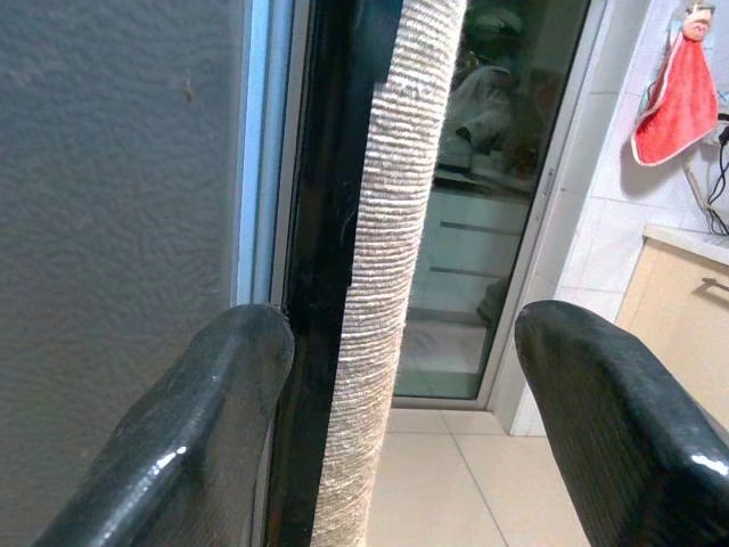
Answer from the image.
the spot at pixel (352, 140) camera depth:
89 millimeters.
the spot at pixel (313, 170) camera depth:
91 millimeters.
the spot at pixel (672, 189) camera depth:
1057 millimeters.
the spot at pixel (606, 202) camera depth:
1053 millimeters.
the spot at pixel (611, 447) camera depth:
65 millimeters.
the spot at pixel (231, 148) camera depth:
98 millimeters.
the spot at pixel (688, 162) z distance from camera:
1039 millimeters.
